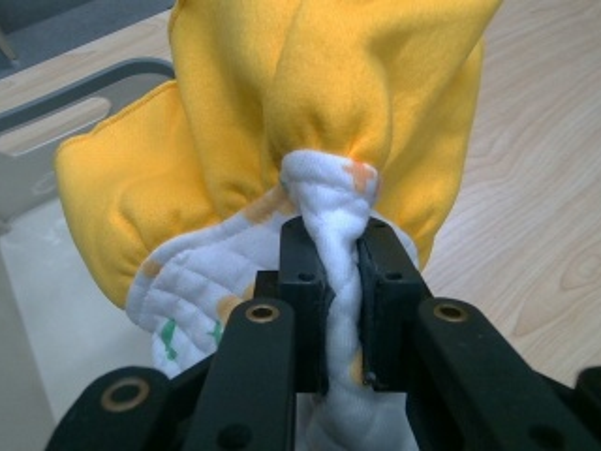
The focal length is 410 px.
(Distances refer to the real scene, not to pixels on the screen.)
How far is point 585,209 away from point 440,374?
35.1 centimetres

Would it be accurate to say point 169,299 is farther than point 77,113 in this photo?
No

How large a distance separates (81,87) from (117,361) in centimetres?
19.4

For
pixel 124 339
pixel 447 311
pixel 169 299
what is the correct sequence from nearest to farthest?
pixel 447 311
pixel 169 299
pixel 124 339

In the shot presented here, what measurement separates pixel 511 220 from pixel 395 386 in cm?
29.8

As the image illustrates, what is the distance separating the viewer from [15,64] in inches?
47.00

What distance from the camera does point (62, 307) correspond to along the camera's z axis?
295 millimetres

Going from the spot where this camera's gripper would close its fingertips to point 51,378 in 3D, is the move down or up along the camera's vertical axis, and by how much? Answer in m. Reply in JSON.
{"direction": "down", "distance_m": 0.097}

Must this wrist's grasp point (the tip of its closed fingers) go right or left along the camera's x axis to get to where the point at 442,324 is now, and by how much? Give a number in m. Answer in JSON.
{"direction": "right", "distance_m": 0.017}

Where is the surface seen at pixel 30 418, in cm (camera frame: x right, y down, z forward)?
(-16.4, 11.7, 24.2)

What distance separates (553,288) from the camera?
30.7cm

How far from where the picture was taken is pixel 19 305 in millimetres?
295

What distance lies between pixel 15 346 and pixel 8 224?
0.352 ft

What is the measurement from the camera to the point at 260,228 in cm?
10.2

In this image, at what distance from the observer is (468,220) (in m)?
0.333

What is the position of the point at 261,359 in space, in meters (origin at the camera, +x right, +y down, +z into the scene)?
(-0.006, 0.020, 0.061)

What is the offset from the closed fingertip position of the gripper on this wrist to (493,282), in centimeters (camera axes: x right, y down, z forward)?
(13.8, 3.5, 19.5)

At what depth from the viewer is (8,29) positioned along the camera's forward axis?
1.299 m

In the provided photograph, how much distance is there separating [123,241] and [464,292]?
0.844 ft

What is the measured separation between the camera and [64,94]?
0.912 ft

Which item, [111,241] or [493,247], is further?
[493,247]

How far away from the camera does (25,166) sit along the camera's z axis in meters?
0.301

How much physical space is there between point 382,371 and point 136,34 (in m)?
0.467

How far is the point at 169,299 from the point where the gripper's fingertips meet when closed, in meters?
0.046

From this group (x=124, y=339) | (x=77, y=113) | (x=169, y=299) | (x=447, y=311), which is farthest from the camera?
(x=77, y=113)

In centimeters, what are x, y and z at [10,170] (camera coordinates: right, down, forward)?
(-21.5, -4.1, 29.5)

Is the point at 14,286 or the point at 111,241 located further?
the point at 14,286
